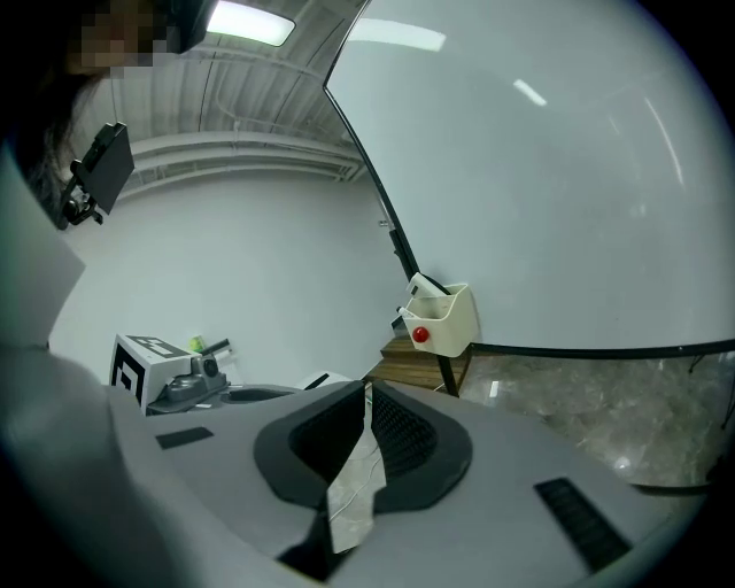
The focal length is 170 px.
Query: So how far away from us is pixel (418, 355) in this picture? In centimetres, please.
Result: 162.8 cm
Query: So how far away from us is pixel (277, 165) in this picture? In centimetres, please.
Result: 143.1 cm
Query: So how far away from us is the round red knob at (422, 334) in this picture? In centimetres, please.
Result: 30.5 cm
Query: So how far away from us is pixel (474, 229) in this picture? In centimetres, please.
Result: 25.5 cm
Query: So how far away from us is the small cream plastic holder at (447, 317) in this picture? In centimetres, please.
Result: 26.7 cm
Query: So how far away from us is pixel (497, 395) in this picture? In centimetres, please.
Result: 91.7 cm
